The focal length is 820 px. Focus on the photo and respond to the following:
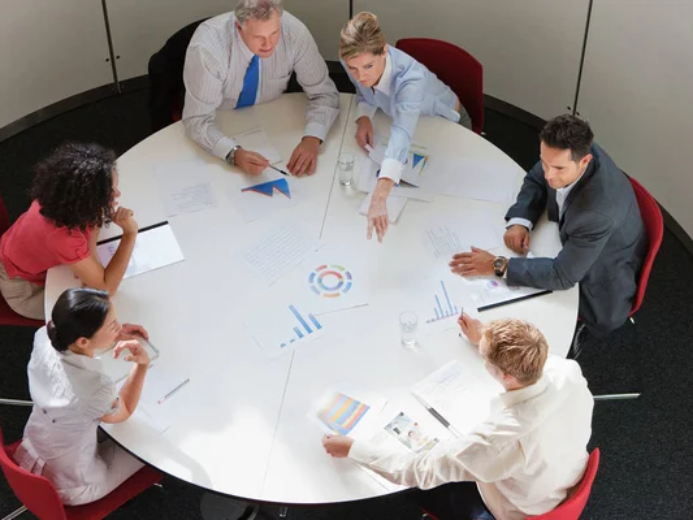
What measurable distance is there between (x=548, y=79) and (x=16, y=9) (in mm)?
3099

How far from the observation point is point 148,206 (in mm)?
3419

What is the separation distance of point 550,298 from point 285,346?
1016mm

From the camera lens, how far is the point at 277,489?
254cm

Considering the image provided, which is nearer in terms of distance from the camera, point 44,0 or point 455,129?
point 455,129

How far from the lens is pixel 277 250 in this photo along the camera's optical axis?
3252 mm

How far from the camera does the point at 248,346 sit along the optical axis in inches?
115

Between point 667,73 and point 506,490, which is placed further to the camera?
point 667,73

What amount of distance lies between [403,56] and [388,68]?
125 mm

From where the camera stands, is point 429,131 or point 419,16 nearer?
point 429,131

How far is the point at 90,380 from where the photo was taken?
2590 millimetres

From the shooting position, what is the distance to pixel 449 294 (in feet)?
10.2

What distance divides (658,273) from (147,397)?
113 inches

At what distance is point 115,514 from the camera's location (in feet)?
11.3

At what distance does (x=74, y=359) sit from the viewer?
8.49 ft

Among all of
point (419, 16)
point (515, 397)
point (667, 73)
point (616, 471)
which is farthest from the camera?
point (419, 16)

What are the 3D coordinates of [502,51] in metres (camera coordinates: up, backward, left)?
(1.28, -5.01, -0.95)

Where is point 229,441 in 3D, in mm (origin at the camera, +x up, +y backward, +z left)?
(-586, -2656, 378)

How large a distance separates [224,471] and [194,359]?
0.45 m

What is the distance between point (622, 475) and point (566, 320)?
1000 mm

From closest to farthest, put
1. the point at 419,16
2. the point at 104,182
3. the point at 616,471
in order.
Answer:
the point at 104,182 < the point at 616,471 < the point at 419,16

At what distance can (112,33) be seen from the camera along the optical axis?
16.6 feet

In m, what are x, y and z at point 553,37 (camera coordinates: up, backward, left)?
(1.29, -4.75, -1.20)
